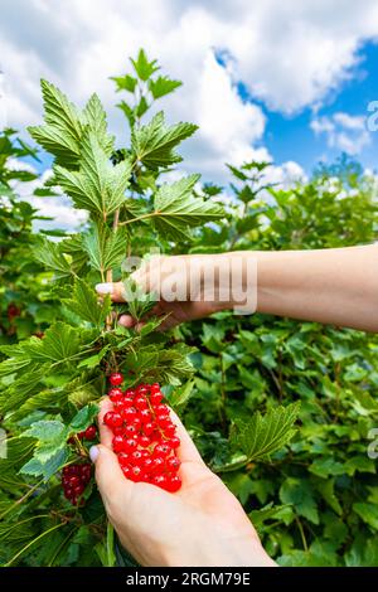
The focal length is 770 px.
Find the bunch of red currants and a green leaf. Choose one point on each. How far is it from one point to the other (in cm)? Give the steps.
Bunch of red currants: at (144, 435), depth ≈ 59.6 cm
Green leaf: at (95, 179), depth ≈ 62.2 cm
Offset in the image plane ≈ 20.7 cm
Depth offset = 62.2 - 59.6 = 2.6 cm
Distance = √(offset in the image plane² + depth offset²) = √(20.7² + 2.6²) = 20.9 cm
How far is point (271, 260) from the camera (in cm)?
78.6
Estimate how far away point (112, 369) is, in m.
0.62
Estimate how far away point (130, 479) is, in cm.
57.1
